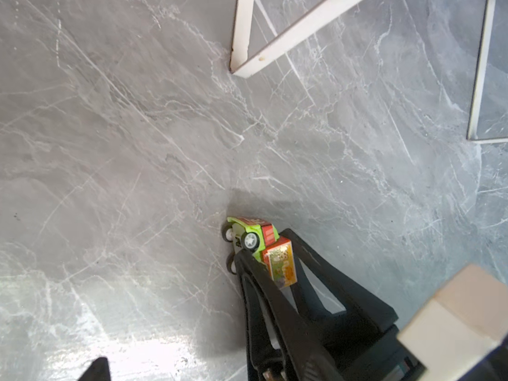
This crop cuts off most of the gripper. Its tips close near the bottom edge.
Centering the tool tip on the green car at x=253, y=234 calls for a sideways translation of 2.9 cm to the right.
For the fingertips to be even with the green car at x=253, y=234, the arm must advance 10.1 cm.
